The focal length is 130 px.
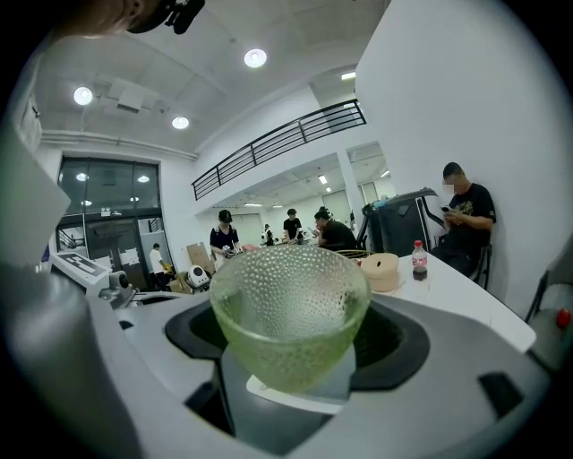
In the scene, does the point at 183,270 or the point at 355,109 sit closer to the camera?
the point at 355,109

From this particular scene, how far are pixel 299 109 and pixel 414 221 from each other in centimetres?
384.2

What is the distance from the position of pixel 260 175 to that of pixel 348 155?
2411mm

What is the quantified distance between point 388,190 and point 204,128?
27.906ft

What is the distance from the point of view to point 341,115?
266.2cm

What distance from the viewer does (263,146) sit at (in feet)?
11.41

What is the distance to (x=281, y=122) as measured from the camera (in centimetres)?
323.9

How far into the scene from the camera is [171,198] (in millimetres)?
3860

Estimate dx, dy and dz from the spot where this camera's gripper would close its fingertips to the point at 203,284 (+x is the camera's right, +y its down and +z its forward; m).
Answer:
(-1.616, 1.048, 2.034)

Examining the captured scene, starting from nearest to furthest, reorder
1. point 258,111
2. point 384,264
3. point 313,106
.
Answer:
point 384,264, point 313,106, point 258,111

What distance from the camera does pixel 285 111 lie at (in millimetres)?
3180

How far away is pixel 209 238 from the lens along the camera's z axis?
5005 mm

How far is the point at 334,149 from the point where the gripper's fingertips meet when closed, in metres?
3.27

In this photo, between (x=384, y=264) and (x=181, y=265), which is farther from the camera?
(x=181, y=265)

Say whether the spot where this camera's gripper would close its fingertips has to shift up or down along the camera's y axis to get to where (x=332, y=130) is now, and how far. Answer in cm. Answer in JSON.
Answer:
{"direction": "up", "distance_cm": 236.7}

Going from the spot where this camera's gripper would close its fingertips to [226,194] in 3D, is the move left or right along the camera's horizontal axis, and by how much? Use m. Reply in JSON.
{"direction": "left", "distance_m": 2.001}

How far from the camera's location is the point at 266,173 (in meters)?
3.37

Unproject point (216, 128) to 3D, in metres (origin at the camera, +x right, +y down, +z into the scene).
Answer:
(-2.677, -3.477, 3.863)

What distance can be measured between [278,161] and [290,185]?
154.4 centimetres

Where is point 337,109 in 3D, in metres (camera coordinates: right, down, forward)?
(1.185, -2.910, 2.673)

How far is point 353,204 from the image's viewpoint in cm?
270.9

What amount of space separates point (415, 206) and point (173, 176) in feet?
21.68

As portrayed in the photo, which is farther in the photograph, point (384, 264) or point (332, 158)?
point (332, 158)

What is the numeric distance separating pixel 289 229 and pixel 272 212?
3.98 metres

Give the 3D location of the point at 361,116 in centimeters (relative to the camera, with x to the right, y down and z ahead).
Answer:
(166.7, -259.2, 245.6)

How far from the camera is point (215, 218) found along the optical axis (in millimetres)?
5495

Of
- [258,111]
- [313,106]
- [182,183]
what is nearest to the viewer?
[313,106]
